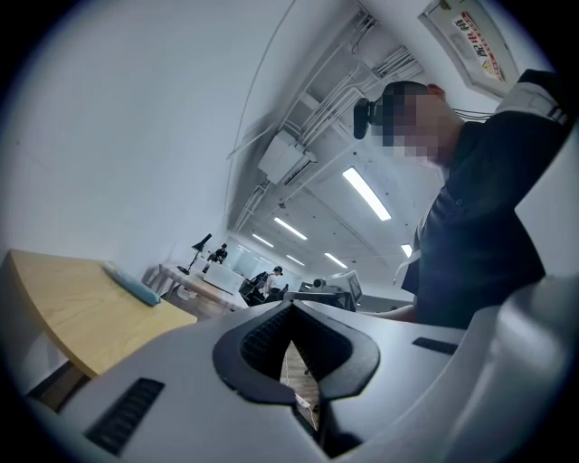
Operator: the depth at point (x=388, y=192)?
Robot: 2.29m.
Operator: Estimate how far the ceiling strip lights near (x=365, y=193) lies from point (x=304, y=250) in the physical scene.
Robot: 4.05m.
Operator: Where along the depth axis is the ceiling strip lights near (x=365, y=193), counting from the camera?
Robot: 1.96m.
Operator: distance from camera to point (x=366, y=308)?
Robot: 4.68m.
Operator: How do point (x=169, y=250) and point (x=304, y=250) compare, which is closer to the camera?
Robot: Point (x=169, y=250).
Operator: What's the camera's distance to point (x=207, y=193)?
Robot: 1.52m.
